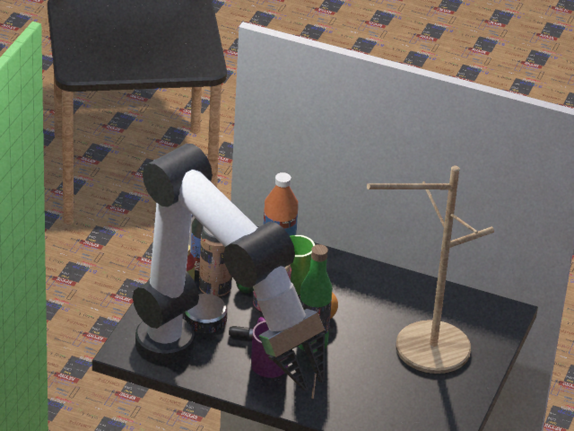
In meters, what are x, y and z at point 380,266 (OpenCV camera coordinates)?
(0.188, 0.102, 4.593)

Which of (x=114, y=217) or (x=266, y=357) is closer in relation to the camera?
(x=266, y=357)

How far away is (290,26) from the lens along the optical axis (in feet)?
22.466

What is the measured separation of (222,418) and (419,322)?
1036 mm

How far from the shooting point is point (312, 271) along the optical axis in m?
4.277

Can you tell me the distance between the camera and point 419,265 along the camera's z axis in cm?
486.3

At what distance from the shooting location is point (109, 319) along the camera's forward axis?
5.764 metres

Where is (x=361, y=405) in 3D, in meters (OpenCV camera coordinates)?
(0.140, 0.355, 4.270)

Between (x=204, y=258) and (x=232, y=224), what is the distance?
457 mm

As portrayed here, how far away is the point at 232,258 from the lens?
13.025ft

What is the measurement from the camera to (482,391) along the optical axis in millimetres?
4316

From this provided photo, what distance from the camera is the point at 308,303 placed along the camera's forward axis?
4306mm

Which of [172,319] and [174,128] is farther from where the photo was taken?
[174,128]

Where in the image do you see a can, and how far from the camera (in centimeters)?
[207, 314], 439.5 centimeters

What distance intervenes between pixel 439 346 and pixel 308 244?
33.2 centimetres

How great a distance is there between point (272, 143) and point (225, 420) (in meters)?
0.837

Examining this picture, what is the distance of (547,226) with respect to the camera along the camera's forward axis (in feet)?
15.342

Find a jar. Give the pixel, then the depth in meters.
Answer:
(213, 267), 4.437 meters
